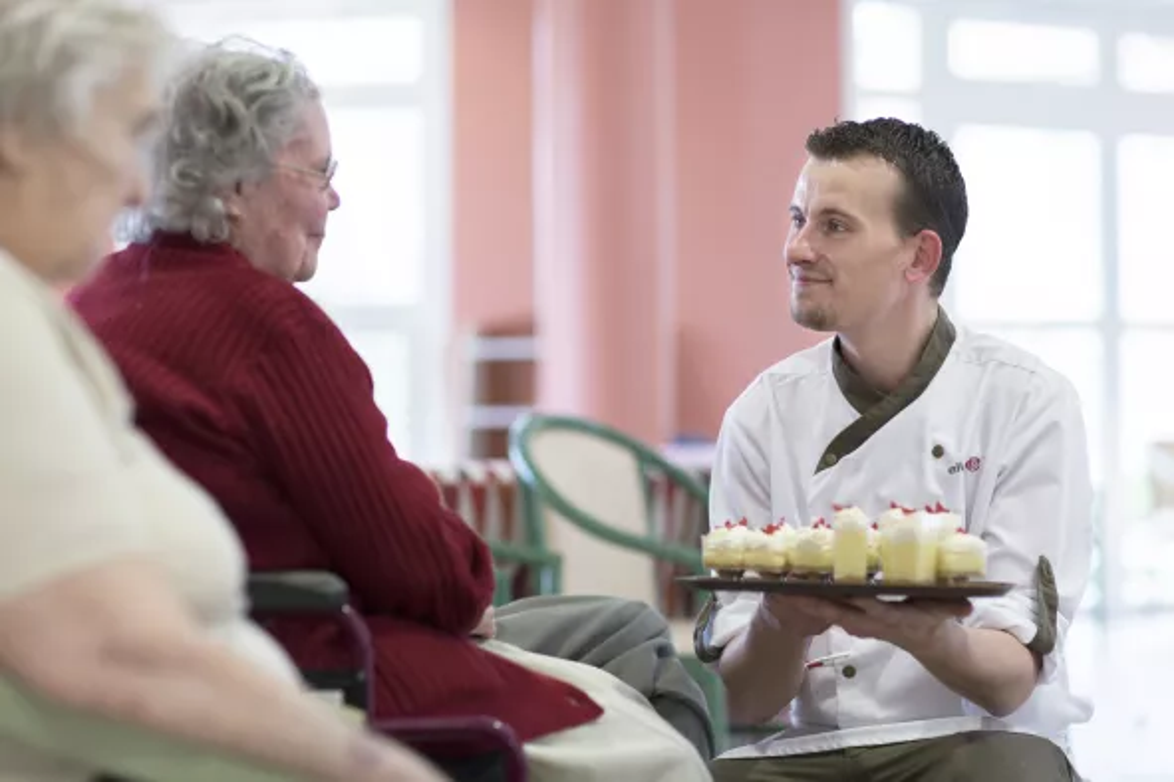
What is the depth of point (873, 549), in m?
3.665
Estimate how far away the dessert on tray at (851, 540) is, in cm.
364.8
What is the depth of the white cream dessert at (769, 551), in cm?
367.1
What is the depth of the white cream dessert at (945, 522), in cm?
364.8
